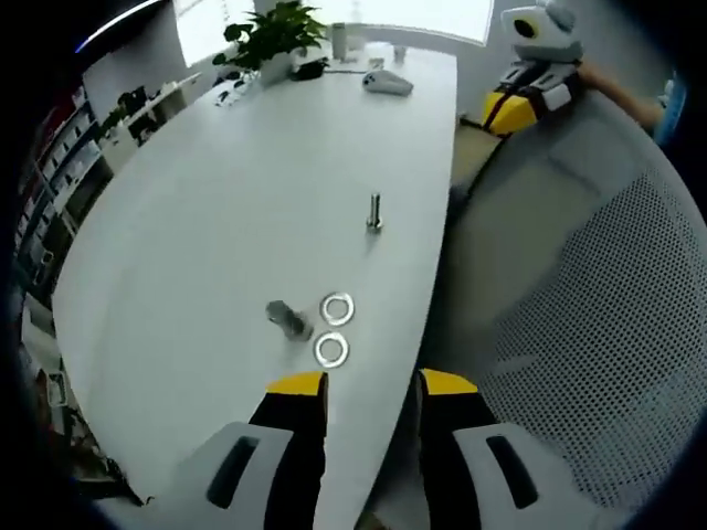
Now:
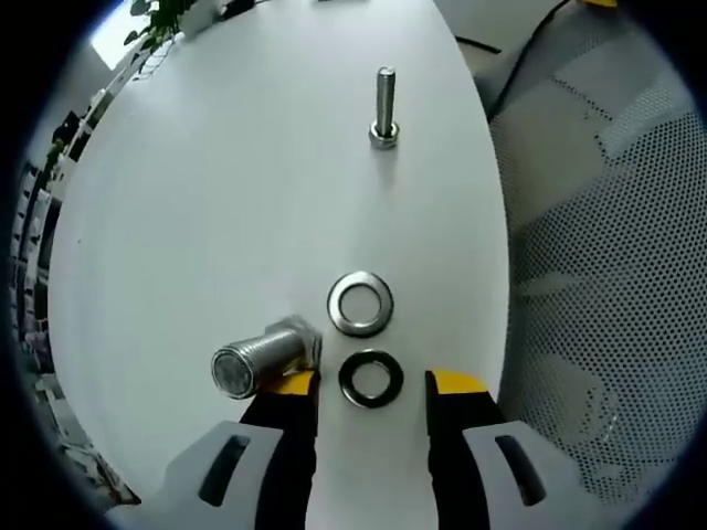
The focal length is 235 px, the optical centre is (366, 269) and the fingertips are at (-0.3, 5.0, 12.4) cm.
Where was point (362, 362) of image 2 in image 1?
[329, 339]
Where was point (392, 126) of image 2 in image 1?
[379, 221]
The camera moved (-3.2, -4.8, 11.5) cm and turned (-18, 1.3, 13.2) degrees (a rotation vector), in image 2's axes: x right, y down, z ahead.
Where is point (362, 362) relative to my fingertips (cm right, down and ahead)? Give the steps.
In image 1: (329, 339)
Lens distortion: small
Without the rotation = (329, 339) rotated by (18, -1.3, -13.2) degrees = (333, 271)
Disparity in y = 271 − 362 = -91 px
Pixels from centre = 271 − 269 = 2 px
Depth = (focal length × move down − pixels from centre × move ahead) ÷ disparity = (235 × (-4.8) − 2 × 11.5) ÷ (-91) = (-1128 − 23) ÷ (-91) = -1151 ÷ (-91) = 12.6 cm
Right of the camera ≈ -0.3 cm
Down from the camera ≈ 5.3 cm
From the fingertips = (right, down, depth) − fingertips = (-0.3, 5.3, 12.6) − (-0.3, 5.0, 12.4) = (0.0, 0.3, 0.2) cm
Between the fingers? yes
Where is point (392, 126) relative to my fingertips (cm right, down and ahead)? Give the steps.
In image 1: (379, 221)
Lens distortion: too large to triangulate
Depth ≈ 13.3 cm
Right of the camera ≈ 1.7 cm
Down from the camera ≈ -9.4 cm
From the fingertips = (right, down, depth) − fingertips = (1.7, -9.4, 13.3) − (-0.3, 5.0, 12.4) = (2.0, -14.4, 0.9) cm
Between the fingers? no
